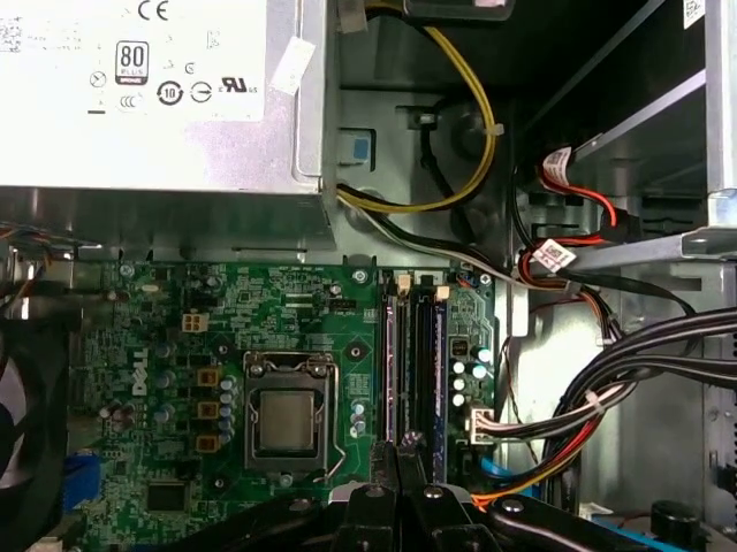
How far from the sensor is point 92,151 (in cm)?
12.0

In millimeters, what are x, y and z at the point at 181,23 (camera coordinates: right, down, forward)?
(-50, -70, 122)

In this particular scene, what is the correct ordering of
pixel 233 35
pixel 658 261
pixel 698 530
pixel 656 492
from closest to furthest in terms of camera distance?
pixel 233 35 < pixel 658 261 < pixel 698 530 < pixel 656 492

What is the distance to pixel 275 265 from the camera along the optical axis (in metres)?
0.26

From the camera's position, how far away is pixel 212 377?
0.25m

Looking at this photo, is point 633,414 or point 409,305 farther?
point 633,414

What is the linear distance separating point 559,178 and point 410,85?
0.11 metres

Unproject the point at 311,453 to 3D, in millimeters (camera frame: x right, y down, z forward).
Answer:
(-31, 96, 254)

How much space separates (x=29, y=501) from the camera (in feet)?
0.61

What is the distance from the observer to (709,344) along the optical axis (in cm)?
28.1

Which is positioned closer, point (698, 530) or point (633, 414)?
point (698, 530)

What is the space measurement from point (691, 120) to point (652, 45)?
3.0 cm

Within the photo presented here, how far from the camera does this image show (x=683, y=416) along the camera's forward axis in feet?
0.94

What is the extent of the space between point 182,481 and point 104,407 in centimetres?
6.1

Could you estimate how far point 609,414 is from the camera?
28.4 centimetres

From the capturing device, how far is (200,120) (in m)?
0.12

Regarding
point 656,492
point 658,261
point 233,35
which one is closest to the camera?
point 233,35

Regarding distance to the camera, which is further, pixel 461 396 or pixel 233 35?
pixel 461 396

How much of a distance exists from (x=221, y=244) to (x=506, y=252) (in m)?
0.17

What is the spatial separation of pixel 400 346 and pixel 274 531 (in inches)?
6.67

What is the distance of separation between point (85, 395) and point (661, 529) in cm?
33.3

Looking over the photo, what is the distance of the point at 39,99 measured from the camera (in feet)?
0.39

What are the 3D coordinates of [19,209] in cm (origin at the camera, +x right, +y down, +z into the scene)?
(-11.9, -2.5, 15.4)
